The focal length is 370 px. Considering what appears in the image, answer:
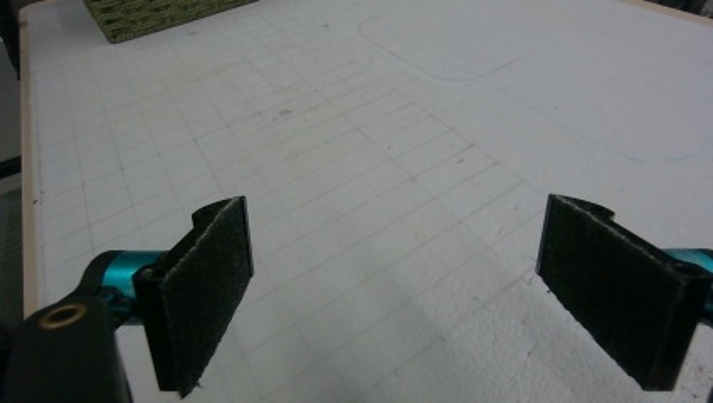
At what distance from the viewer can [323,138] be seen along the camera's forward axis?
239 mm

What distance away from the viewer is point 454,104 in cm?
25.4

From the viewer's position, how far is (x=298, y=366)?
0.145 meters

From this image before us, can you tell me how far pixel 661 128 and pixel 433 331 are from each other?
199 millimetres

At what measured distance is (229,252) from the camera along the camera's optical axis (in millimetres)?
88

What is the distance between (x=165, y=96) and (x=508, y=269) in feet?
0.911

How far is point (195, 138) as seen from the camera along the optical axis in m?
0.250

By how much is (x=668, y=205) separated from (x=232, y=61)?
1.064 feet

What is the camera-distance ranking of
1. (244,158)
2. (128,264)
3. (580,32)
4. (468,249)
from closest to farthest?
(128,264), (468,249), (244,158), (580,32)

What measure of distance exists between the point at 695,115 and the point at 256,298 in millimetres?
285

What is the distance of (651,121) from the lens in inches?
8.98

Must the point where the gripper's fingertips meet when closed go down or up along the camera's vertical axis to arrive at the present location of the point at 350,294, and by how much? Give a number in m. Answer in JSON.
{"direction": "down", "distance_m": 0.036}

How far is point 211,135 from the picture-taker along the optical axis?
251 millimetres

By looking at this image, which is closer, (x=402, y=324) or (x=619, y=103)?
(x=402, y=324)

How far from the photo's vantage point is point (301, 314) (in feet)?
0.523

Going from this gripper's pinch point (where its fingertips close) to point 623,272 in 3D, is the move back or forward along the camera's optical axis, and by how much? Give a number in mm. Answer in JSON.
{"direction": "back", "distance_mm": 40}

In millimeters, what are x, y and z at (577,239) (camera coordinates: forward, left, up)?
(86, -53, -9)

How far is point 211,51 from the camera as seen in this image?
33.6cm

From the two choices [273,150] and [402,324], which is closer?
[402,324]

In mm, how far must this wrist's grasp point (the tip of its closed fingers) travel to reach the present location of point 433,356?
67

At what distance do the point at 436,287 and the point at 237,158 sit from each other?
0.146 m

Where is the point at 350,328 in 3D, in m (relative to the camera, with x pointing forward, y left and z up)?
(0.154, 0.002, -0.054)

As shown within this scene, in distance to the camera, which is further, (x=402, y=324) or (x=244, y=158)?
(x=244, y=158)

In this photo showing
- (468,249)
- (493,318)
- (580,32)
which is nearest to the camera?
(493,318)

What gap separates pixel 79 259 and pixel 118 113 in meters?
0.139

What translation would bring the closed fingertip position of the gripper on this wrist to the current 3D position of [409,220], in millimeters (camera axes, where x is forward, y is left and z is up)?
(77, -19, -4)

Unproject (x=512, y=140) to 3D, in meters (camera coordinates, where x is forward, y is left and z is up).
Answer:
(0.225, -0.096, 0.038)
